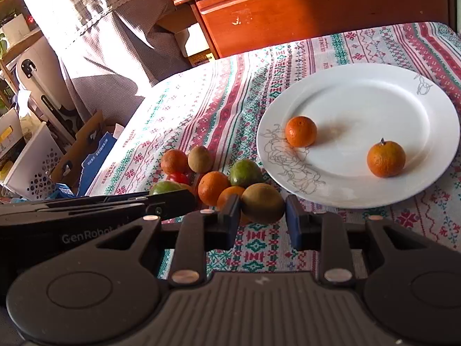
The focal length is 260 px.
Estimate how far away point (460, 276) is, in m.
0.046
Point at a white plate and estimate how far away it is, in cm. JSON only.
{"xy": [436, 99], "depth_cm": 22.1}
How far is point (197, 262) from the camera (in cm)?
6.3
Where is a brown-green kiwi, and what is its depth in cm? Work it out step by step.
Pixel: (262, 202)
Opposite edges: (262, 183), (262, 224)
Size in pixels = 224 - 183 = 41 px
Real size ≈ 2.3 cm
Depth = focal length * real size / size in pixels = 260 * 2.3 / 41 = 14.6 cm
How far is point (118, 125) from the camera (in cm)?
58.5
